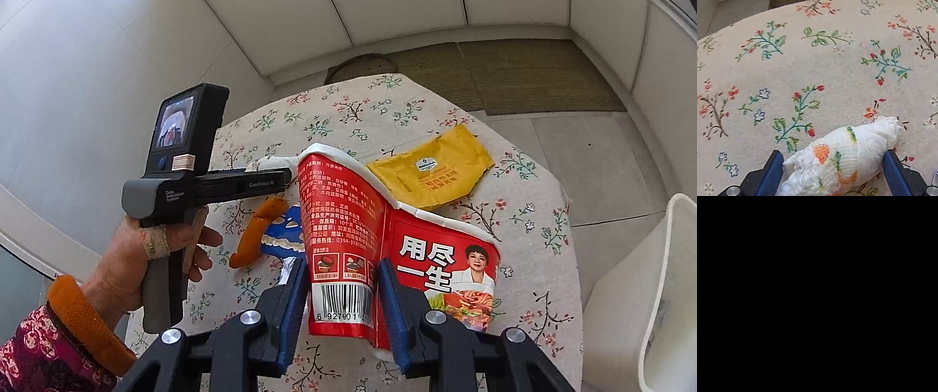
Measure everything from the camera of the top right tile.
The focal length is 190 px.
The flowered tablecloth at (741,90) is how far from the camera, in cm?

15.5 cm.

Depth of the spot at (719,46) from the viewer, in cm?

17.9 cm.

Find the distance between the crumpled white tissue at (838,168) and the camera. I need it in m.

0.096 m.

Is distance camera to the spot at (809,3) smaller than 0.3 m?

Yes.

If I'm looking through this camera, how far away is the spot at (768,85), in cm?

15.3 cm.

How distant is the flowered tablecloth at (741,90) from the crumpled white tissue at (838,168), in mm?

105 mm.

